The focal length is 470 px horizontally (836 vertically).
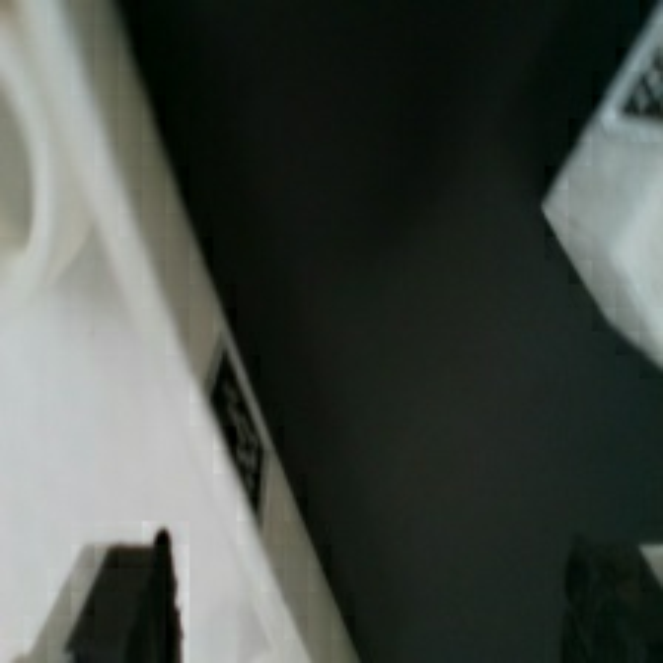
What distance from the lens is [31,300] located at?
0.399 ft

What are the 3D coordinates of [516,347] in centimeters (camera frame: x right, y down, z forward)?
(5.3, 0.4, 13.9)

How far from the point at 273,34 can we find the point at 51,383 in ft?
0.261

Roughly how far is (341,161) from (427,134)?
0.023m

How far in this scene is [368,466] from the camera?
0.142 metres

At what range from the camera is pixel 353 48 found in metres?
0.120

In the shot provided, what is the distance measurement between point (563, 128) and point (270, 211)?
8.1 centimetres

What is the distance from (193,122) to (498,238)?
0.084m

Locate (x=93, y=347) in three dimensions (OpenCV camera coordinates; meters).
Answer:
(-0.065, 0.003, 0.126)

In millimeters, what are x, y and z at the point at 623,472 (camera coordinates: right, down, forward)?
(91, 26, 150)

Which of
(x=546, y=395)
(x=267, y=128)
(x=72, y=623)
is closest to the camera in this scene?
(x=72, y=623)

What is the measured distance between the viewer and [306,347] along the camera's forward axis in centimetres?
13.3

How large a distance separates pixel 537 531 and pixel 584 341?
0.037 meters

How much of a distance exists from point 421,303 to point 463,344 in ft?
0.049

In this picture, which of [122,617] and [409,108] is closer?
[122,617]

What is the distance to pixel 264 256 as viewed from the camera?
0.417 feet

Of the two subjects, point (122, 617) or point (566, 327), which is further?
point (566, 327)

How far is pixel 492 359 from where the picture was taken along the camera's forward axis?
0.455 ft

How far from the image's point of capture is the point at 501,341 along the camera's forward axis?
138mm

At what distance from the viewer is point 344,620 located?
151mm

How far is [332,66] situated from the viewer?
0.120m

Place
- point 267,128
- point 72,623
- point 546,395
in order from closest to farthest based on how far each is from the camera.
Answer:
point 72,623, point 267,128, point 546,395

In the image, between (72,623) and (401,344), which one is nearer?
(72,623)
